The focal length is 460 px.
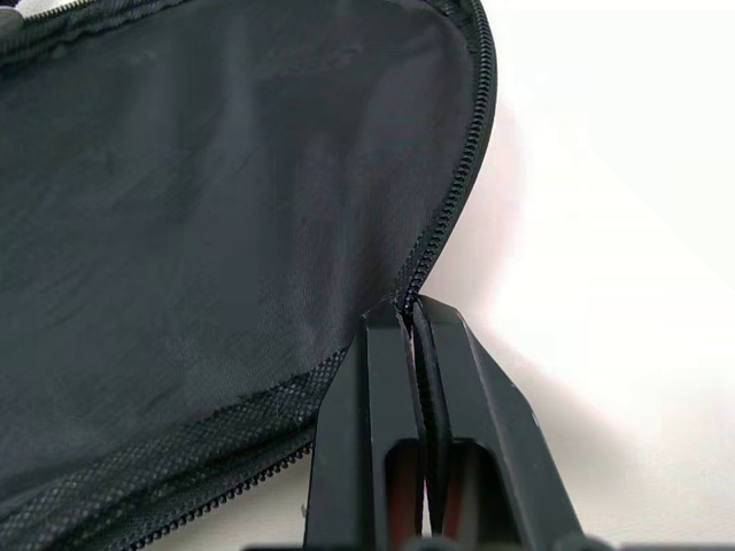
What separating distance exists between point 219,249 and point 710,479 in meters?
0.137

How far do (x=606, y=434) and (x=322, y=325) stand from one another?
78 mm

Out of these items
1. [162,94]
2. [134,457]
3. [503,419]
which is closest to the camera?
[503,419]

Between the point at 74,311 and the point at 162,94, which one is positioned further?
the point at 162,94

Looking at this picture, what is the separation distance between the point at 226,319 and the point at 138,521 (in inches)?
1.74

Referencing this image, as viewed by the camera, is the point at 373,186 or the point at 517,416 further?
the point at 373,186

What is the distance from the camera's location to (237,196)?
0.128 m

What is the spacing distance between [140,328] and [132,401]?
0.019m

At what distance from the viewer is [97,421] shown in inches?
3.87

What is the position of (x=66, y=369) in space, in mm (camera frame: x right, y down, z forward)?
(-72, 22, 109)

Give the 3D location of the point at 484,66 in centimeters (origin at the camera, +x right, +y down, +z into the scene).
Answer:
(3.2, -5.5, 11.7)

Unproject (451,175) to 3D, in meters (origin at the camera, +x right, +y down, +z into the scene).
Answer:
(0.022, -0.025, 0.111)

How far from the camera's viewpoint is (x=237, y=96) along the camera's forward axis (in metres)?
0.150

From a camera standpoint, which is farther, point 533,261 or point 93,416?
point 533,261

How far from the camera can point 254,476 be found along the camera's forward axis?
0.272ft

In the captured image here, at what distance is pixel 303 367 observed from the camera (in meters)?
0.096

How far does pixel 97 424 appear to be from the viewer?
9.8 cm

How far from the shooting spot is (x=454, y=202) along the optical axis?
100 mm

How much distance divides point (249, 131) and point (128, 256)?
0.052 m

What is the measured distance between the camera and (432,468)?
0.211 ft

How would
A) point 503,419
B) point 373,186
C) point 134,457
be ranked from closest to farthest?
point 503,419 < point 134,457 < point 373,186

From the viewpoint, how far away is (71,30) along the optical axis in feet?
0.601

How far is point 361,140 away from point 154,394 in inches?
3.28
